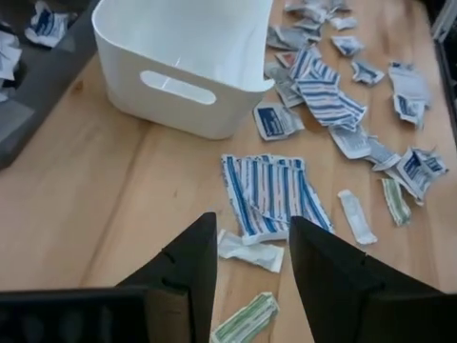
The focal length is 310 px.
TCP lateral offset to the blue-striped packet at (x=269, y=195):
Right: 26 mm
the small white packet at (x=250, y=251) z-depth:
252 mm
the blue-striped packet at (x=269, y=195) depth value:
281 mm
jaw tip to the greenish packet at (x=246, y=319) distance:
152 mm
